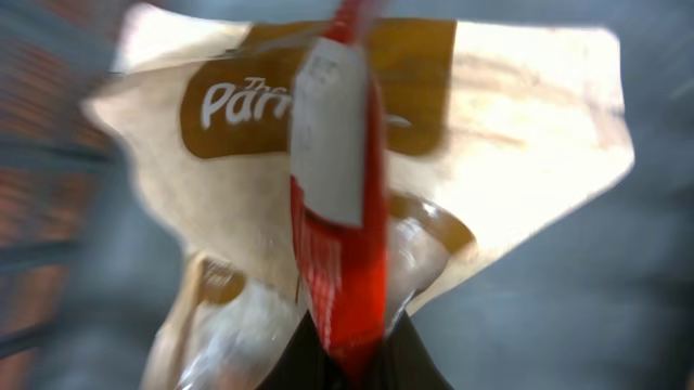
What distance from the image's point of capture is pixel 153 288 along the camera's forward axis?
14.0 centimetres

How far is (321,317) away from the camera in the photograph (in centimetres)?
8.0

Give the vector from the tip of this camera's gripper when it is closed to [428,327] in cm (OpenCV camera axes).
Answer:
(3.3, 1.8, 4.3)

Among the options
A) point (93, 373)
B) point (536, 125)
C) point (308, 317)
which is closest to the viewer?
point (308, 317)

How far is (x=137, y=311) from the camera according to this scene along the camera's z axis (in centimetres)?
14.1

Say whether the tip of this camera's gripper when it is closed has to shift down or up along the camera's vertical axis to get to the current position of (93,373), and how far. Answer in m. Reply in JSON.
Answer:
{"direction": "down", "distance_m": 0.040}

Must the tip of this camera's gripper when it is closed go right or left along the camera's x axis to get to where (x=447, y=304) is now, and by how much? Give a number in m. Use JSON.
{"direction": "right", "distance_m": 0.040}

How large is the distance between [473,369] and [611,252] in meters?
0.070

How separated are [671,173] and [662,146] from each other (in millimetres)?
11

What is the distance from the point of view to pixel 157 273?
0.457 feet

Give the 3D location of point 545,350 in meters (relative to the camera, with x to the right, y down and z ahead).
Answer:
(0.077, 0.061, 0.136)

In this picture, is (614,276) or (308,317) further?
(614,276)

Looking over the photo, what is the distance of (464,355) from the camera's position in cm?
13.9

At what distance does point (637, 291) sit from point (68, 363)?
0.226m

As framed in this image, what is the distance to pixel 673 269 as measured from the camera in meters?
0.130

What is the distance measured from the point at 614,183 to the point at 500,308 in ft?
0.205

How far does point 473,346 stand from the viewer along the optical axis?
0.138m

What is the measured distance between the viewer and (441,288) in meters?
0.135

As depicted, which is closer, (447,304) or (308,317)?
(308,317)

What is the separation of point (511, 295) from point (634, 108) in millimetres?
83

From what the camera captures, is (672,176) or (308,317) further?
(672,176)

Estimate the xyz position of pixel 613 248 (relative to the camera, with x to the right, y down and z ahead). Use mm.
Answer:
(101, 20, 133)

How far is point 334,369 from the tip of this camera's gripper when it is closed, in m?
0.027

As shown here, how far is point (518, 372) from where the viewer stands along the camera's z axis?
0.138 meters

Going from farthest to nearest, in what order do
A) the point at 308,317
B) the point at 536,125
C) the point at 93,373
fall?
the point at 93,373
the point at 536,125
the point at 308,317

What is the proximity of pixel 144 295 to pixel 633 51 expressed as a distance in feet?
0.689

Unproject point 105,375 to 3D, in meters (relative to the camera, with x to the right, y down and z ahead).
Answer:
(-0.101, 0.075, 0.145)
